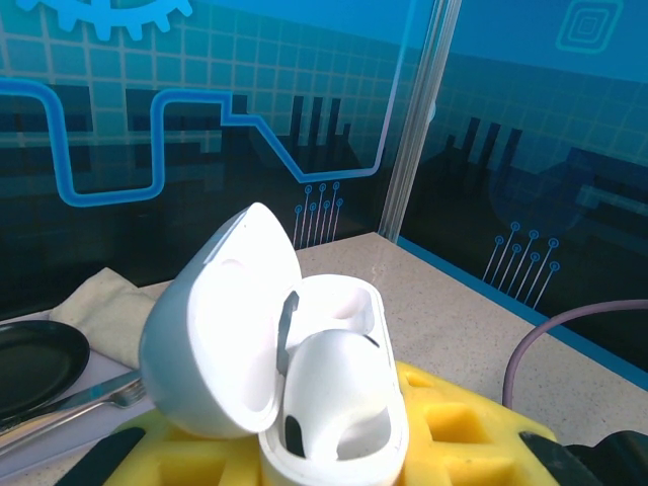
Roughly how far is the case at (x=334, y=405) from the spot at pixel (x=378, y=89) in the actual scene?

78.6 centimeters

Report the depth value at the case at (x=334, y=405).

5.9 centimeters

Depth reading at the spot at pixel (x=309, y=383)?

6.2 centimeters

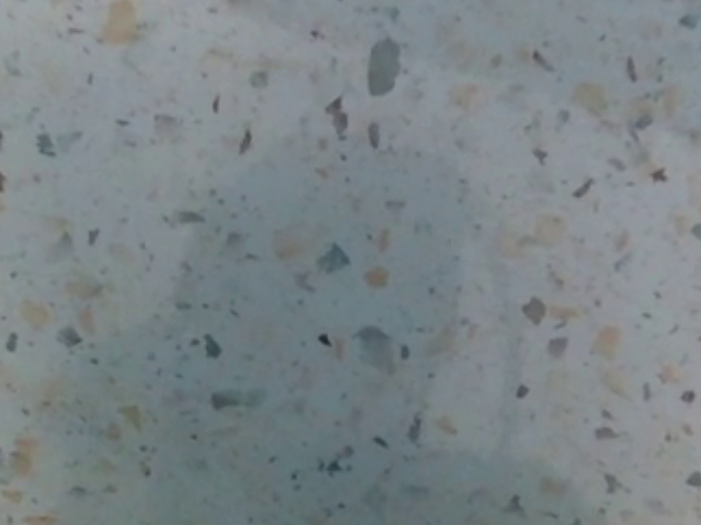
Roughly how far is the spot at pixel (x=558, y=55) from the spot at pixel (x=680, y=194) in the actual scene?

1.9 centimeters

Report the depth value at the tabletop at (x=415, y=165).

8.9 centimeters

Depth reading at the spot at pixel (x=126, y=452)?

8.8 centimeters

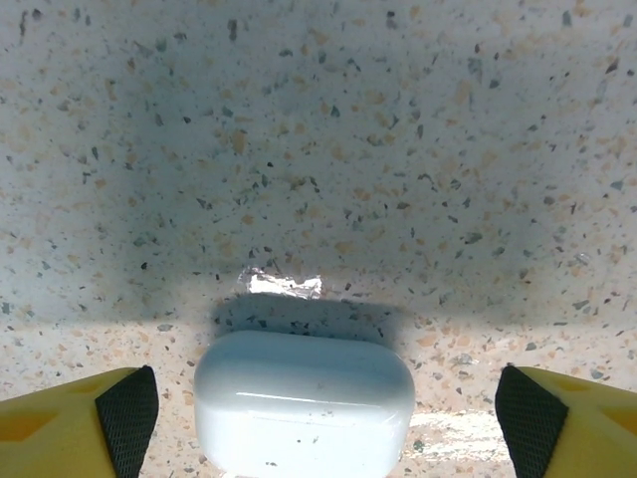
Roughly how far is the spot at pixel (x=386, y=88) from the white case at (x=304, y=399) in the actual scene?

7.9 centimeters

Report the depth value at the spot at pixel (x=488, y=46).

8.6 centimeters

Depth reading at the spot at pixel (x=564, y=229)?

9.9 centimeters

